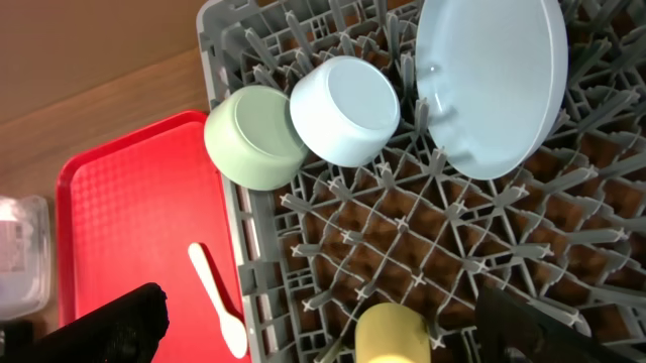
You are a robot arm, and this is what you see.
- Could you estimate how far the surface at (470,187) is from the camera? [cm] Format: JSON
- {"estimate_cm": 35.6}
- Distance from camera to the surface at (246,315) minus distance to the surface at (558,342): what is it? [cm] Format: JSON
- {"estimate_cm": 24.8}
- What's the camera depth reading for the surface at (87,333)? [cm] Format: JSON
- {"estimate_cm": 6.4}
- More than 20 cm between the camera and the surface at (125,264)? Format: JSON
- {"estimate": true}
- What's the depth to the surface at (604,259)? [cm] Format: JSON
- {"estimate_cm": 32.0}
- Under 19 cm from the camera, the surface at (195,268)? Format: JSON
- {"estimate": false}
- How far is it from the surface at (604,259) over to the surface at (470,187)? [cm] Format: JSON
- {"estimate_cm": 14.0}
